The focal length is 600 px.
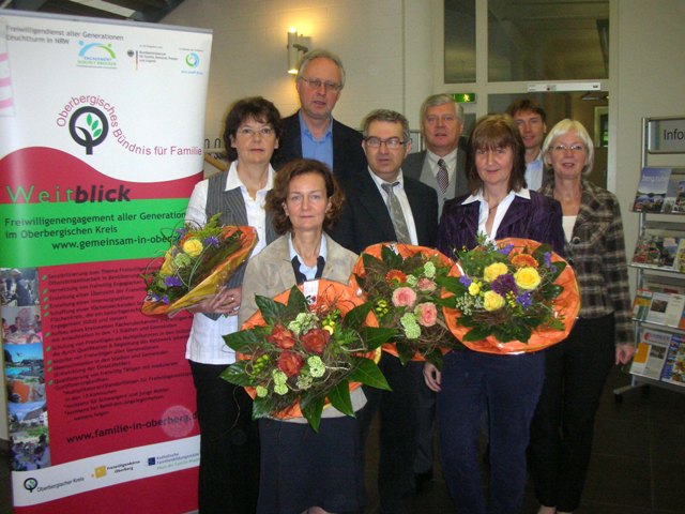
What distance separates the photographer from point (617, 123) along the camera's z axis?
639 centimetres

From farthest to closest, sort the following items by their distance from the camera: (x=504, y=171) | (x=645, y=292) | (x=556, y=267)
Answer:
(x=645, y=292) → (x=504, y=171) → (x=556, y=267)

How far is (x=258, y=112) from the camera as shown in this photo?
2.49 metres

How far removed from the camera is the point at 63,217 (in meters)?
2.48

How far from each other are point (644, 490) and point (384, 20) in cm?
536

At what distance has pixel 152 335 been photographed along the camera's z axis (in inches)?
105

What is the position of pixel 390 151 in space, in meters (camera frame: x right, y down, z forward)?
(0.21, -0.47, 2.66)

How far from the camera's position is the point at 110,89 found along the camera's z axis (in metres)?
2.52

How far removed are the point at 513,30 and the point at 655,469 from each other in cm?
514

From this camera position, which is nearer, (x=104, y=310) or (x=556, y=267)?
(x=556, y=267)

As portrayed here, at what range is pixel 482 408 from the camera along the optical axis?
7.90 ft

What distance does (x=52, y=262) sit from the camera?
8.08ft

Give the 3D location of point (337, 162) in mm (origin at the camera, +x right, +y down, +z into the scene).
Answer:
(-25, -492, 3125)

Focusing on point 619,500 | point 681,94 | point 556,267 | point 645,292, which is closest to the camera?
point 556,267

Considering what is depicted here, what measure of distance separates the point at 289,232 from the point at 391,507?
136cm

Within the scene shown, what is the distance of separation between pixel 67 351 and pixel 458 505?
5.66ft

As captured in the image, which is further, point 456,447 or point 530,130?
point 530,130

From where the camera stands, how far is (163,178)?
268 cm

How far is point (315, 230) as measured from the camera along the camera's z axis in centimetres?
225

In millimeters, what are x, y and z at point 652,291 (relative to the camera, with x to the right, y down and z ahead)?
(2518, 283, 4895)

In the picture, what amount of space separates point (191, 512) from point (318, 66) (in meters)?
2.30

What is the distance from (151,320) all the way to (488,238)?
4.92 feet
